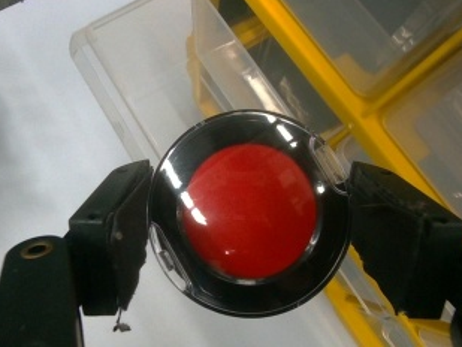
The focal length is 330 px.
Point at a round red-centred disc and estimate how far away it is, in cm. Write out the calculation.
Position in the image: (248, 201)
Edges: (202, 163), (298, 260)
Apparent span = √((298 − 202)² + (260 − 163)²) = 136 px
Actual span ≈ 3.4 cm
Distance from the camera = focal length × actual span ÷ apparent span = 330 × 3.4 ÷ 136 = 8.2 cm
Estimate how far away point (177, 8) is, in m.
0.195
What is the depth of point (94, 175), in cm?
34.9
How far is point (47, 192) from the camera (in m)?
0.342
